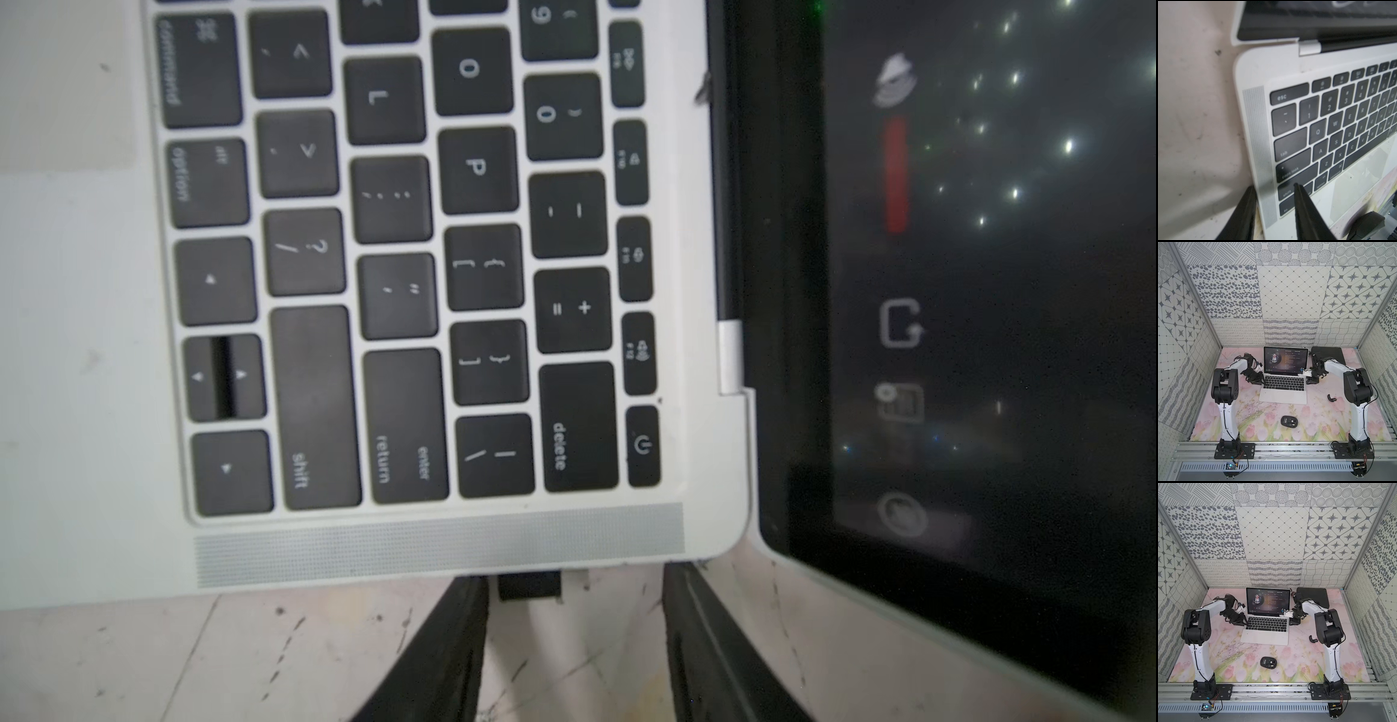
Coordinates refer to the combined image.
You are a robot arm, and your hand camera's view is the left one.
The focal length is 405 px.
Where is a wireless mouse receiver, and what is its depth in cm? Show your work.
Location: (530, 584)
Edges: (498, 588), (562, 584)
Size in the image = sqrt((562 - 498)^2 + (588 - 584)^2) = 64 px
Actual size ≈ 1.4 cm
Depth = focal length * actual size / size in the image = 405 * 1.4 / 64 = 8.9 cm
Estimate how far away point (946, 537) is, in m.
0.06
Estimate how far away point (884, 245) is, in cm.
6.6
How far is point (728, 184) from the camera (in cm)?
8.6
